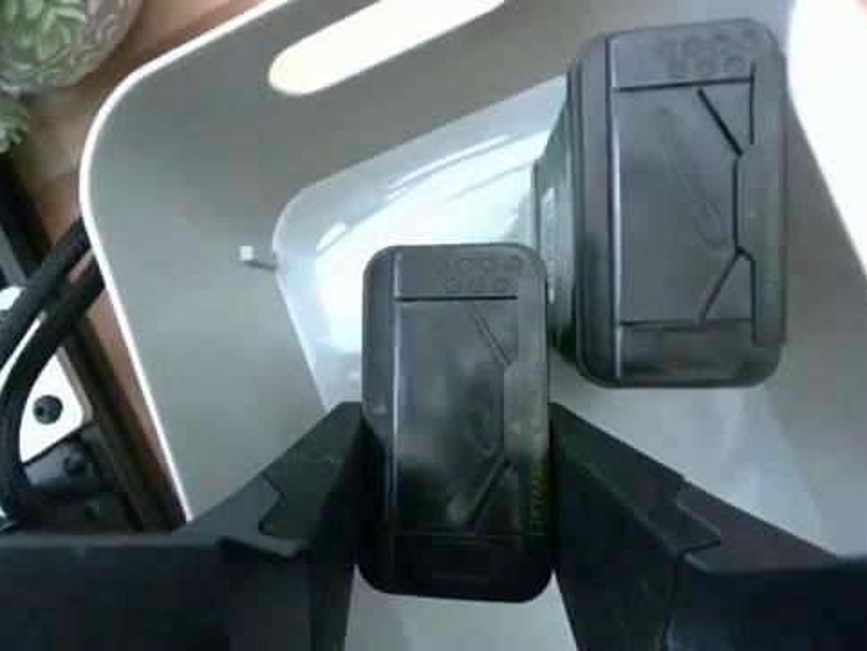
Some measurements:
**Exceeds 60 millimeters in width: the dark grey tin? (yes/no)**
No

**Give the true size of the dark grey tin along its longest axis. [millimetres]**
Roughly 56 millimeters

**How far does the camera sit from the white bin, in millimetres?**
Roughly 158 millimeters

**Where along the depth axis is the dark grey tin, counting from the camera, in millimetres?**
Roughly 93 millimeters

